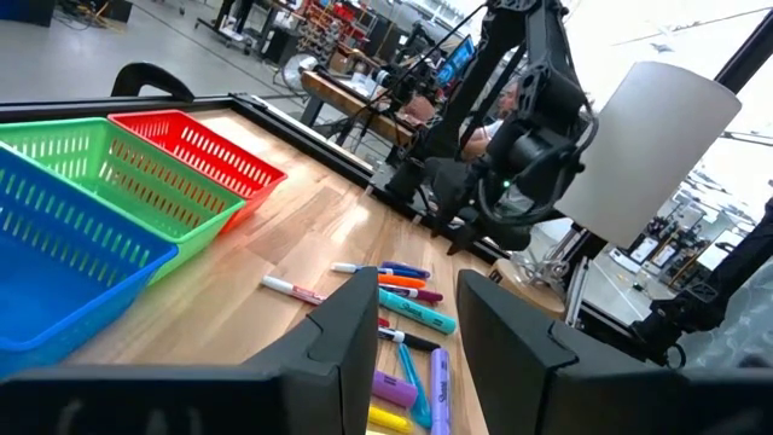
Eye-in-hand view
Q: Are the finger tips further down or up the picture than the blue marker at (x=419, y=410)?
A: up
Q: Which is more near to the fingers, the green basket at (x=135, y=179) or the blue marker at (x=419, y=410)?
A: the blue marker
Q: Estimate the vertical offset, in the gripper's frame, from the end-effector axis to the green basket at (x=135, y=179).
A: 3.3 cm down
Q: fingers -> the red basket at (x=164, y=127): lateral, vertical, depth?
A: 26.8 cm left / 0.4 cm up / 35.6 cm forward
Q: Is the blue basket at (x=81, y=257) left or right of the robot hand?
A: left
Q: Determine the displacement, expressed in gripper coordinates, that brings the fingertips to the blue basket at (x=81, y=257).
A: 22.4 cm left / 6.0 cm down / 14.6 cm forward
